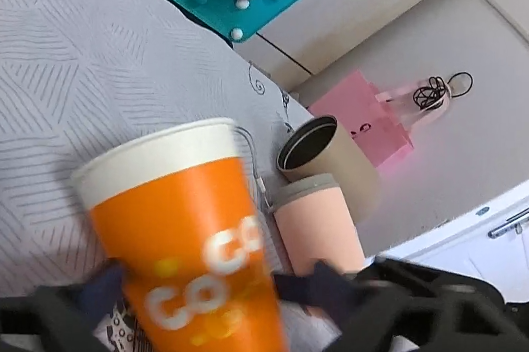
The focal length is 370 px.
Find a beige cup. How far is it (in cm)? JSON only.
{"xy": [322, 147], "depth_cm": 34.5}
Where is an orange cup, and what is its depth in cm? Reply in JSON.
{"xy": [166, 199], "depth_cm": 14.4}
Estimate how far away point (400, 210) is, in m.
0.847
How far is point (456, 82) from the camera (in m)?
0.829
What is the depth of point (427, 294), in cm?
16.5
